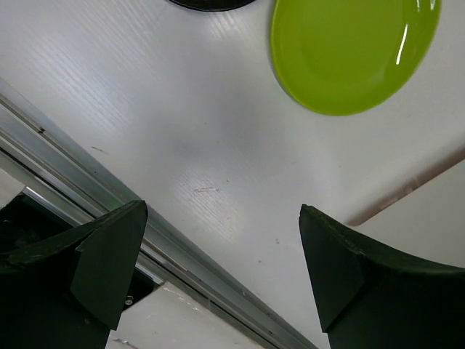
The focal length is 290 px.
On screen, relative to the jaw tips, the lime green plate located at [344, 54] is higher.
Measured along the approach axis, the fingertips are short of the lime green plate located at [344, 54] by 0.175m.
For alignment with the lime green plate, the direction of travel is right.
